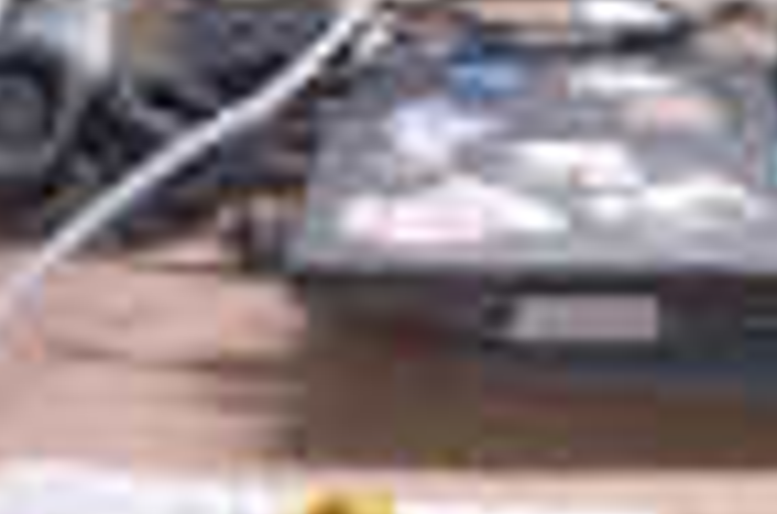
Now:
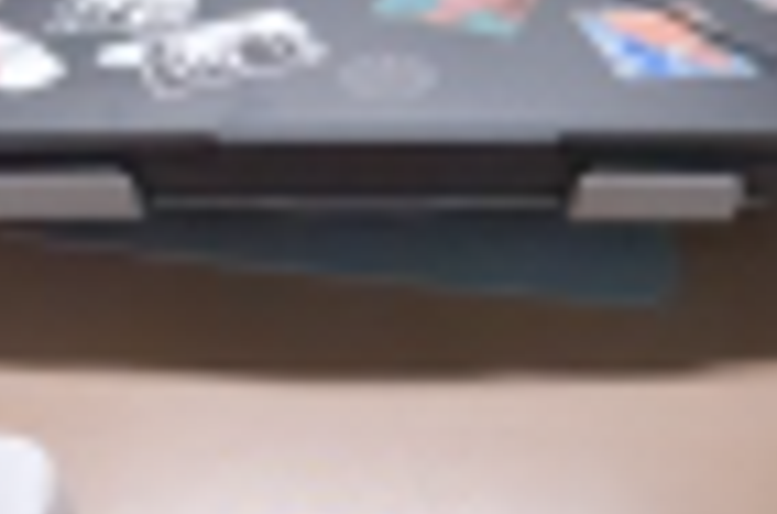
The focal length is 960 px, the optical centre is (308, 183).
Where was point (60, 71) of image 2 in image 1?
[559, 217]
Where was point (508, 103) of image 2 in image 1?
out of view
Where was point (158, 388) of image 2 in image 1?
[658, 483]
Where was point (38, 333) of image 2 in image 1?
[534, 445]
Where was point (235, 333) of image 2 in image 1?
[702, 439]
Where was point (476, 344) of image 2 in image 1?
out of view
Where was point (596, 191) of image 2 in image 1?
out of view
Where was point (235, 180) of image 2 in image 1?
[731, 306]
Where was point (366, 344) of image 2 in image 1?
out of view
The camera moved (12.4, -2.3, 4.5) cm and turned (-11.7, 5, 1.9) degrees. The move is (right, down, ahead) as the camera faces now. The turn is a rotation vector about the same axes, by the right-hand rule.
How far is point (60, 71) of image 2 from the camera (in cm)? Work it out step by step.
Match in image 1: (559, 217)
Lens distortion: small
Without the rotation = (559, 217) rotated by (11.7, -5, -1.9) degrees = (472, 14)
Parallax in x = 472 − 60 = 412 px
Pixels from centre = 472 − 308 = 164 px
Depth = (focal length × move right − pixels from centre × move ahead) / parallax = (960 × 12.4 − 164 × 4.5) / 412 = (11904 − 738) / 412 = 11166 / 412 = 27.1 cm
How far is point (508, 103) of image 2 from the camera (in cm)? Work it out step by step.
Match in image 1: out of view, so can't triangulate
Estimated depth ≈ 24.1 cm
